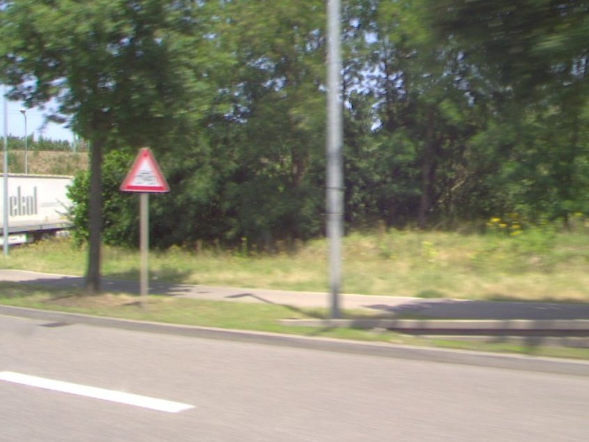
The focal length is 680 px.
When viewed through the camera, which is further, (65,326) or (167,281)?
(167,281)

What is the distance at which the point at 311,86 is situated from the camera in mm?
20625

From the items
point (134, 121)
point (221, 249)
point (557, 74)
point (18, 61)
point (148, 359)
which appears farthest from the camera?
point (221, 249)

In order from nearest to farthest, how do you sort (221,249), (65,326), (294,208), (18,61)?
(65,326) < (18,61) < (294,208) < (221,249)

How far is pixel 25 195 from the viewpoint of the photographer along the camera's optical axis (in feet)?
132

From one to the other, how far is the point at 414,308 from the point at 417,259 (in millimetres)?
6522

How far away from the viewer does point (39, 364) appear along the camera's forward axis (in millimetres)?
8384

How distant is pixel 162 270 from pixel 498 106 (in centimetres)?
1242

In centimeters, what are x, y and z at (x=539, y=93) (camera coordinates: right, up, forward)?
(364, 181, 983)

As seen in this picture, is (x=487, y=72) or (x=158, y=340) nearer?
(x=487, y=72)

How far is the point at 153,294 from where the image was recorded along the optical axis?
48.9 ft

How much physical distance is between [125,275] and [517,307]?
40.2 ft

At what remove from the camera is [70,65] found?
12.9 m

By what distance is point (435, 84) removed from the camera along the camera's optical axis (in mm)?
8596

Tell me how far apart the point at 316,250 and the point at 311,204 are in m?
1.50

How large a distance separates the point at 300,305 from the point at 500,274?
195 inches

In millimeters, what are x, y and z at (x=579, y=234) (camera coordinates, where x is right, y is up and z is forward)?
(7978, -355, 18424)

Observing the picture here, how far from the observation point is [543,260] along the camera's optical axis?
16444mm

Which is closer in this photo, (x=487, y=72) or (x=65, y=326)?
(x=487, y=72)

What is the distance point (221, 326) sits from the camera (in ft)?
34.5

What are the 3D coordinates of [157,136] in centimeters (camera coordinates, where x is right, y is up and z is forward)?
(-295, 176, 1547)

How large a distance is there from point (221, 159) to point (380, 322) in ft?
51.5

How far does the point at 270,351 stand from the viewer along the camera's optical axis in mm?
9010
